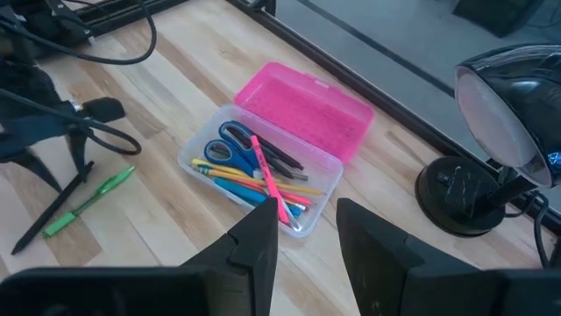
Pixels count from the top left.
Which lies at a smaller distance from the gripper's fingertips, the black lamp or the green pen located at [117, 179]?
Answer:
the black lamp
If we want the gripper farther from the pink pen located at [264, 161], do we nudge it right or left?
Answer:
right
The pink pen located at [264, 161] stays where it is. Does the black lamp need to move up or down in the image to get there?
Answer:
down
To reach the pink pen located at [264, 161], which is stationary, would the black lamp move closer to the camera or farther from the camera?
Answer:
farther
